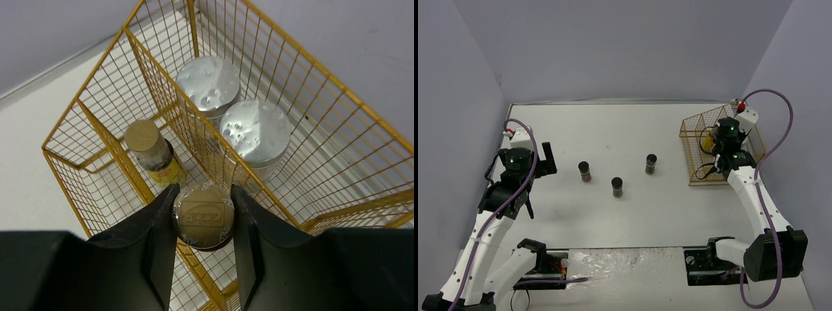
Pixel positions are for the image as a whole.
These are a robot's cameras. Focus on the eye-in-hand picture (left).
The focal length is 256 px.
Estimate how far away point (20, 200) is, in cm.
39.0
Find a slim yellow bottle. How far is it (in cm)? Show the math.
Pixel: (202, 219)
Edges: (196, 184), (212, 250)
Apparent size = √((212 − 196)² + (250 − 184)²) = 68 px
Real size ≈ 2.9 cm
Depth = focal length × real size ÷ apparent size = 256 × 2.9 ÷ 68 = 10.9 cm
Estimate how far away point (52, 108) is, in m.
0.44
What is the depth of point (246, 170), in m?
0.18
